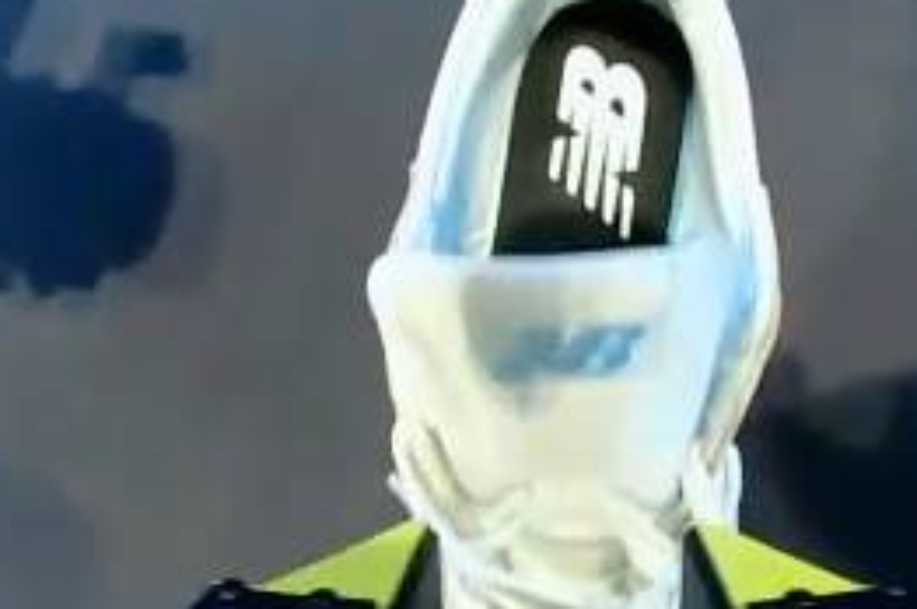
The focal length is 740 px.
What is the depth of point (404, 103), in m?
0.290
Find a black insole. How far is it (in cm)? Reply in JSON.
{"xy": [596, 120], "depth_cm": 22.9}
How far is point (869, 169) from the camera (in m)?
0.265
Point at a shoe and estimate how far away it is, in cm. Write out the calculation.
Position in the image: (575, 281)
Opposite edges: (370, 290), (756, 373)
Span in pixels = sqrt((756 - 370)**2 + (373 - 290)**2) = 395 px
Real span ~ 9.3 cm
Depth = focal length * real span / span in pixels = 740 * 9.3 / 395 = 17.4 cm
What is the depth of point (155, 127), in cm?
30.5
